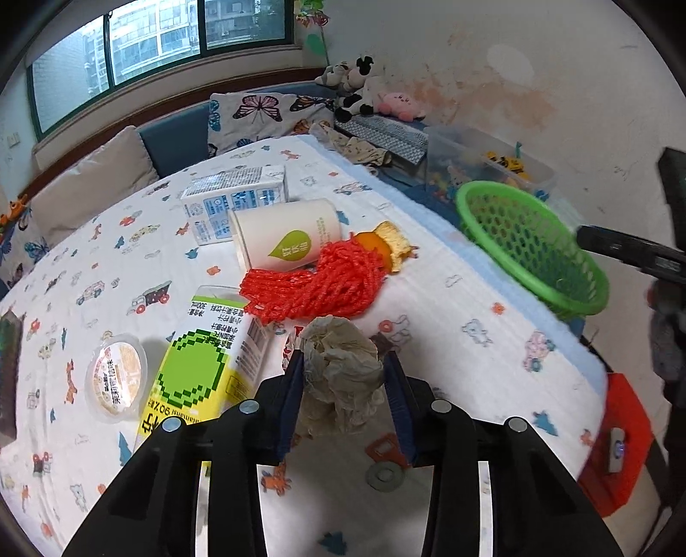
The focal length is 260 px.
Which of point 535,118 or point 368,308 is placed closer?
point 368,308

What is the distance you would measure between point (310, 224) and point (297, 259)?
0.029 meters

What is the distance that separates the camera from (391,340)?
192mm

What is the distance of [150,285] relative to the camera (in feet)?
0.730

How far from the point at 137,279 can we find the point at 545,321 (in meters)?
0.422

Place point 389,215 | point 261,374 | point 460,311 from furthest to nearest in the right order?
point 389,215, point 460,311, point 261,374

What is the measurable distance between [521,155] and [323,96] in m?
0.978

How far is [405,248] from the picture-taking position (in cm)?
23.7

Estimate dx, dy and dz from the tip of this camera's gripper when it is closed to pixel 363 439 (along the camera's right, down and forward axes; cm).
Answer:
(1.4, 5.7, 1.5)

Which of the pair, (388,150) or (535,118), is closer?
(535,118)

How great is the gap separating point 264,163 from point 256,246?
298mm

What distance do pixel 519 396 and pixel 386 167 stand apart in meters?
1.070

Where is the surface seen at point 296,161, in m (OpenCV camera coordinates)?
(-0.075, -0.216, 0.396)

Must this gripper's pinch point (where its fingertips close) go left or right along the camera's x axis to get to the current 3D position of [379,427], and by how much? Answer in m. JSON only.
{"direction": "right", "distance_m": 0.024}

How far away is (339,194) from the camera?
0.320 metres

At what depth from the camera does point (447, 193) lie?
818 mm

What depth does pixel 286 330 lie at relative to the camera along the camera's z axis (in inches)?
7.70

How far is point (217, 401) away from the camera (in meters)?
0.117

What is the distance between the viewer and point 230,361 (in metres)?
0.132

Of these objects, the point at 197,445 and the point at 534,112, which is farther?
the point at 534,112

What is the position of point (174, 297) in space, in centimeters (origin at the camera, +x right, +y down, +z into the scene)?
(-15.7, 0.6, 21.2)

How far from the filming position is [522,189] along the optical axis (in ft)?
1.892

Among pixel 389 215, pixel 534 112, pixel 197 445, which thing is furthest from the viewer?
pixel 534 112

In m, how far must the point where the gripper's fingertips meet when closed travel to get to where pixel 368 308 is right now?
0.085

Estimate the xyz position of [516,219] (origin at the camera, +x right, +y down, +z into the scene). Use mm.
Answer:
(316, -130, 390)

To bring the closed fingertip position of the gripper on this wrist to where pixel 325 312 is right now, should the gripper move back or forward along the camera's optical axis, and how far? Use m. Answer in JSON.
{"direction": "forward", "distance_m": 0.036}

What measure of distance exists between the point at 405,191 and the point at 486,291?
781 millimetres
